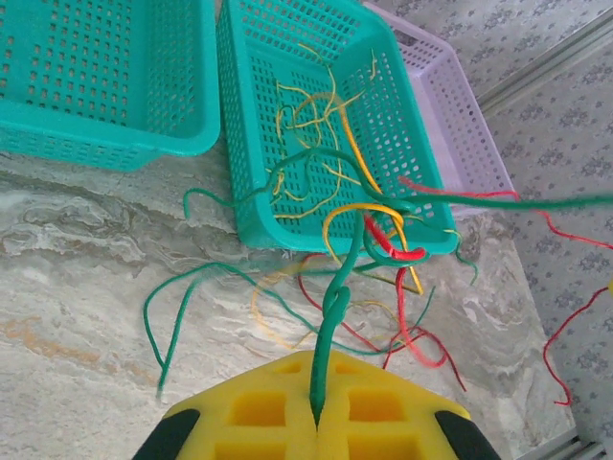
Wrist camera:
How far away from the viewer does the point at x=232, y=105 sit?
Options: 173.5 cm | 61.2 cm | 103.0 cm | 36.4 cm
36.4 cm
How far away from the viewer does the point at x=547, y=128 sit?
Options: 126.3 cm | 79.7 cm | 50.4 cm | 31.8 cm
79.7 cm
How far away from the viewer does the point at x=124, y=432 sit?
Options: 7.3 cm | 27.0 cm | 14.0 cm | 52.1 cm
27.0 cm
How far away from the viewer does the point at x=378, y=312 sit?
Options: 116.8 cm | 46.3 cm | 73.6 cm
46.3 cm
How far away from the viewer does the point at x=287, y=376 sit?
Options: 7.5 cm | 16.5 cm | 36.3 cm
7.5 cm
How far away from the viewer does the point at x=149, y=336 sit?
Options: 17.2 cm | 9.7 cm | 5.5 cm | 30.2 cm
30.2 cm
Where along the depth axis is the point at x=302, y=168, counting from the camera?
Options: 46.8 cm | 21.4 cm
46.8 cm
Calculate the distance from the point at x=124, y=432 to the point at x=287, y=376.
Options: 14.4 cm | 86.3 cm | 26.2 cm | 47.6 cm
26.2 cm
